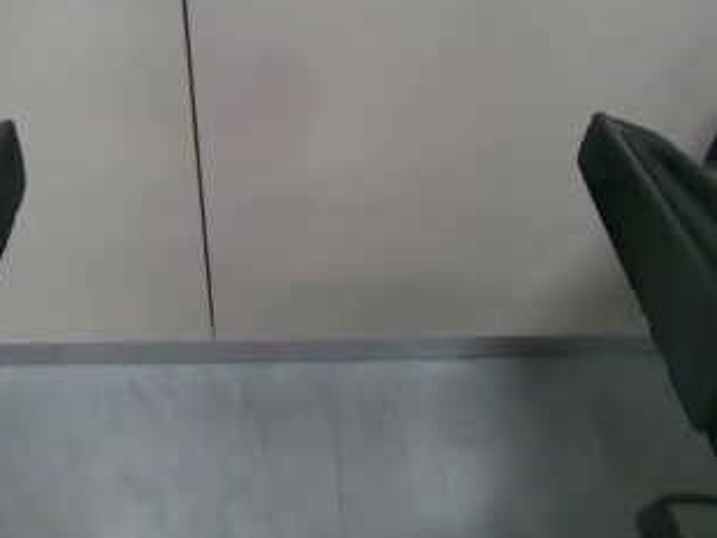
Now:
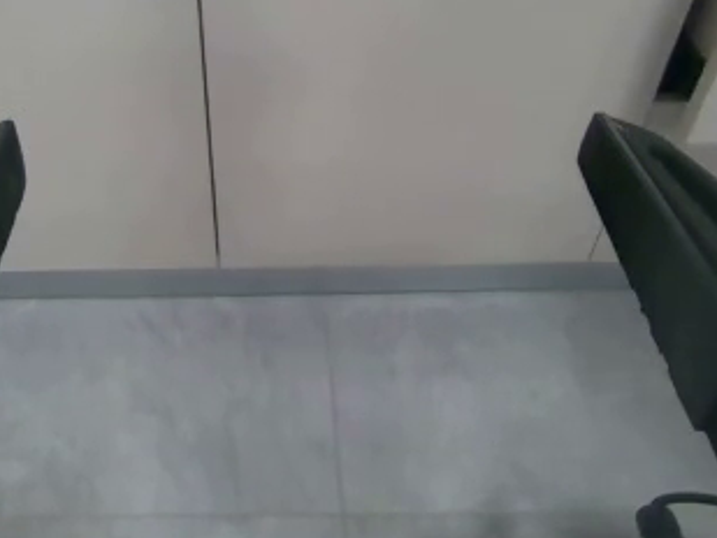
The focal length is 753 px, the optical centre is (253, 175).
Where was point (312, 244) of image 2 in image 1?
[316, 317]
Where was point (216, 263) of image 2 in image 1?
[210, 333]
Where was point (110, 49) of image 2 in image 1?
[89, 119]
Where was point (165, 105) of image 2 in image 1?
[153, 177]
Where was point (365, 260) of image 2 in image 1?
[374, 332]
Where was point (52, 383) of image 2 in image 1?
[32, 464]
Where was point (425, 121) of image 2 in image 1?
[444, 192]
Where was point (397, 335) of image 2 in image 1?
[409, 408]
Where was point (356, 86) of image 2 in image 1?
[367, 157]
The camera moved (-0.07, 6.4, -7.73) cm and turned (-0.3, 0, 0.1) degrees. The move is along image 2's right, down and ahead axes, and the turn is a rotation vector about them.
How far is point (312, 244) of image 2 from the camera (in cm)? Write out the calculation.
Same point in image 1: (316, 317)
Lens distortion: small
Without the rotation = (316, 317) rotated by (0.3, 0, -0.1) degrees = (316, 313)
Disparity in y = 313 - 244 = 69 px
Pixels from centre = 313 - 175 = 138 px
Depth = (focal length × move down - pixels from centre × move ahead) / disparity = (753 × 6.4 - 138 × (-7.73)) / 69 = (4819.2 - (-1066.74)) / 69 = 5885.94 / 69 = 85.3 cm
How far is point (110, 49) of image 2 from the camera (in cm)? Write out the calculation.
Same point in image 1: (89, 119)
Lens distortion: small
Without the rotation = (89, 119) rotated by (0.3, 0, -0.1) degrees = (89, 115)
Disparity in y = 115 - 49 = 66 px
Pixels from centre = 115 - 175 = -60 px
Depth = (focal length × move down - pixels from centre × move ahead) / disparity = (753 × 6.4 - (-60) × (-7.73)) / 66 = (4819.2 - 463.8) / 66 = 4355.4 / 66 = 66.0 cm
